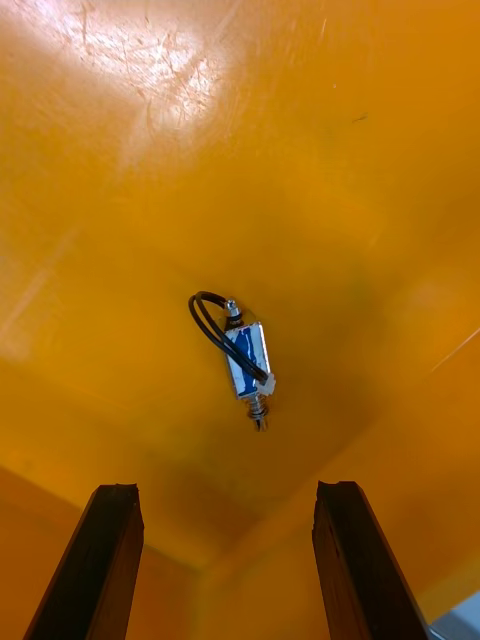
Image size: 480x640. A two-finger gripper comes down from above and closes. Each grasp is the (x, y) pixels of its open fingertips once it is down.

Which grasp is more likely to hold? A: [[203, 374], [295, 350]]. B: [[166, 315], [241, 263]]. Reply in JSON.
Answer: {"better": "A", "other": "misses"}

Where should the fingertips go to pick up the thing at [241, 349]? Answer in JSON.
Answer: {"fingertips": [[203, 374], [296, 352]]}

